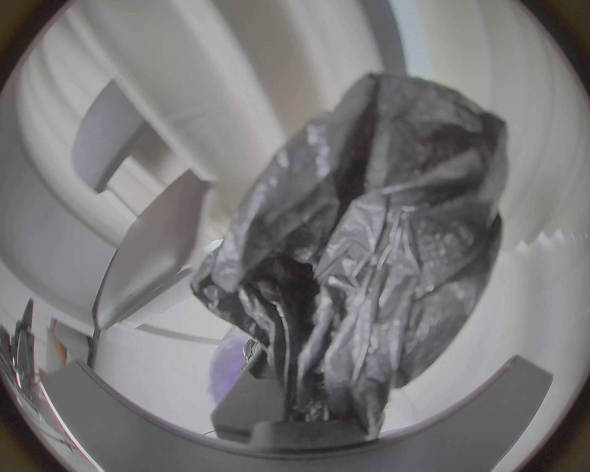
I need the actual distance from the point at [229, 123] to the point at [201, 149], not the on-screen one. 74mm
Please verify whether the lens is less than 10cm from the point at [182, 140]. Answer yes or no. No
